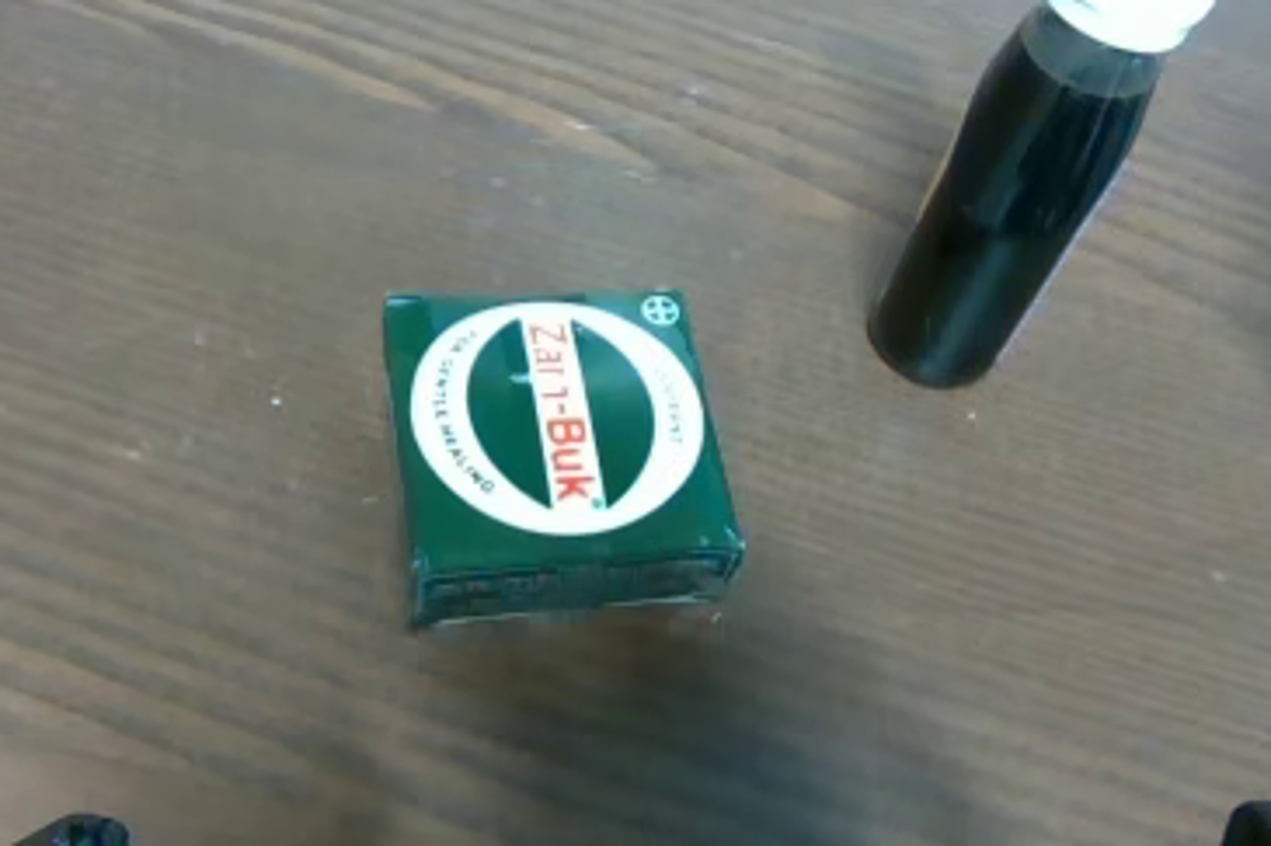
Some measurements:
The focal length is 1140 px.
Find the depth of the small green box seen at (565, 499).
20.6 centimetres
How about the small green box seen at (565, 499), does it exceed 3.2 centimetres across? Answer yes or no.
yes
